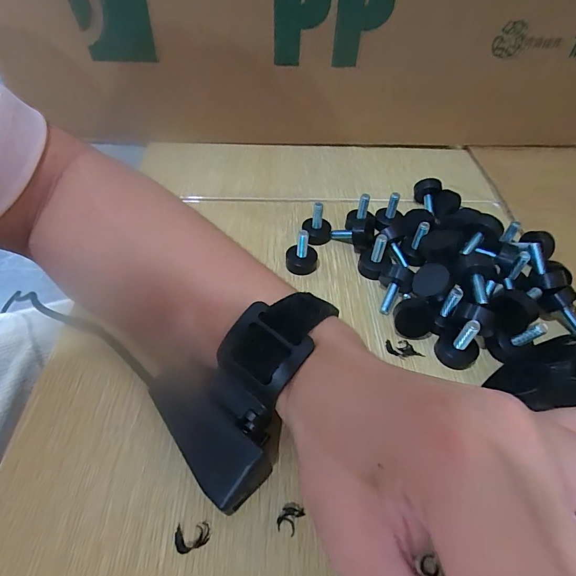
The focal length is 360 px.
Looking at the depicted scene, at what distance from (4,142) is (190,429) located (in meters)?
0.185

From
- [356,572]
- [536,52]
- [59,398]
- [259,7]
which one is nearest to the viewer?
[356,572]

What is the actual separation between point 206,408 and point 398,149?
1.198ft

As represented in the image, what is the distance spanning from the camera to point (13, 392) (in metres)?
0.374

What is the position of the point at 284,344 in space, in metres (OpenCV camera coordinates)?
(-0.002, 0.025, 0.157)

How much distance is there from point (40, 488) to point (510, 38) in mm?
483

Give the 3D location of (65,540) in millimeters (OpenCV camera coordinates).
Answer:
(-103, 116, 166)

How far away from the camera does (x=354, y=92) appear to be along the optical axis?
15.18 inches

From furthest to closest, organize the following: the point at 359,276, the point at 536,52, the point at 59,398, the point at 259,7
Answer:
the point at 536,52
the point at 259,7
the point at 359,276
the point at 59,398

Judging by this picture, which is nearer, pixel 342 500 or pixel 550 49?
pixel 342 500

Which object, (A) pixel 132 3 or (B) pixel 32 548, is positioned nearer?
(B) pixel 32 548

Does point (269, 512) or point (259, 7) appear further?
point (259, 7)

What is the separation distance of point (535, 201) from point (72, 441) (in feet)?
1.377

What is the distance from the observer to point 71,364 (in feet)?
0.719

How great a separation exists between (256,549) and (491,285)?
199mm

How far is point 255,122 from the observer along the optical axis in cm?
38.7

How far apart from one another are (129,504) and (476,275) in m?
0.233

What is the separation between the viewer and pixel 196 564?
0.523 ft

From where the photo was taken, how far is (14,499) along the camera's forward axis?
0.578 feet

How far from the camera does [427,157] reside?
15.99 inches

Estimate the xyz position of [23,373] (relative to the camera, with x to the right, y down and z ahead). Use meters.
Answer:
(-0.282, 0.091, 0.383)

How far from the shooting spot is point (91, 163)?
0.744 feet

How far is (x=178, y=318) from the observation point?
0.612ft
